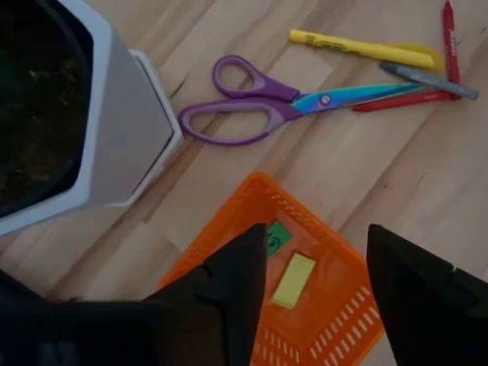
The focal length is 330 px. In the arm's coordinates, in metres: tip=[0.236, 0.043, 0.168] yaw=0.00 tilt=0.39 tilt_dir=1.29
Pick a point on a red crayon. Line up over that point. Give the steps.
Red crayon: at (448, 41)
Going straight down, the gripper lands at: (281, 213)
Offset right in the picture ≈ 0.150 m
Offset up in the picture ≈ 0.152 m
Picture right, in the arm's axes = (cos(yaw), sin(yaw)) = (cos(0.00), sin(0.00)) = (1.000, 0.000)
Picture up, in the arm's axes = (-sin(yaw), cos(yaw)) = (0.000, 1.000)
Move = offset right · picture right + offset up · picture up = 0.150 · (1.000, 0.000) + 0.152 · (0.000, 1.000) = (0.150, 0.152) m
New position = tip + move = (0.236, 0.043) + (0.150, 0.152) = (0.386, 0.195) m
Length of the move = √(0.150² + 0.152²) = 0.214 m
Lined up before moving (within 0.02 m)? 0.214 ≥ 0.02, so no
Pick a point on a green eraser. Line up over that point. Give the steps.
Green eraser: at (276, 239)
Going straight down, the gripper lands at: (281, 213)
Offset right in the picture ≈ -0.006 m
Offset up in the picture ≈ -0.022 m
Picture right, in the arm's axes = (cos(yaw), sin(yaw)) = (cos(0.00), sin(0.00)) = (1.000, 0.000)
Picture up, in the arm's axes = (-sin(yaw), cos(yaw)) = (0.000, 1.000)
Move = offset right · picture right + offset up · picture up = -0.006 · (1.000, 0.000) + (-0.022) · (0.000, 1.000) = (-0.006, -0.022) m
New position = tip + move = (0.236, 0.043) + (-0.006, -0.022) = (0.230, 0.021) m
Length of the move = √((-0.006)² + (-0.022)²) = 0.023 m
Lined up before moving (within 0.02 m)? 0.023 ≥ 0.02, so no
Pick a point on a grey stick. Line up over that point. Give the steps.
Grey stick: at (427, 78)
Going straight down, the gripper lands at: (281, 213)
Offset right in the picture ≈ 0.127 m
Offset up in the picture ≈ 0.116 m
Picture right, in the arm's axes = (cos(yaw), sin(yaw)) = (cos(0.00), sin(0.00)) = (1.000, 0.000)
Picture up, in the arm's axes = (-sin(yaw), cos(yaw)) = (0.000, 1.000)
Move = offset right · picture right + offset up · picture up = 0.127 · (1.000, 0.000) + 0.116 · (0.000, 1.000) = (0.127, 0.116) m
New position = tip + move = (0.236, 0.043) + (0.127, 0.116) = (0.363, 0.159) m
Length of the move = √(0.127² + 0.116²) = 0.172 m
Lined up before moving (within 0.02 m)? 0.172 ≥ 0.02, so no
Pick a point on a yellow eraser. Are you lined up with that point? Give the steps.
Yellow eraser: at (294, 280)
Going straight down, the gripper lands at: (281, 213)
Offset right in the picture ≈ 0.010 m
Offset up in the picture ≈ -0.058 m
Picture right, in the arm's axes = (cos(yaw), sin(yaw)) = (cos(0.00), sin(0.00)) = (1.000, 0.000)
Picture up, in the arm's axes = (-sin(yaw), cos(yaw)) = (0.000, 1.000)
Move = offset right · picture right + offset up · picture up = 0.010 · (1.000, 0.000) + (-0.058) · (0.000, 1.000) = (0.010, -0.058) m
New position = tip + move = (0.236, 0.043) + (0.010, -0.058) = (0.246, -0.015) m
Length of the move = √(0.010² + (-0.058)²) = 0.059 m
Lined up (within 0.02 m)? 0.059 ≥ 0.02, so no
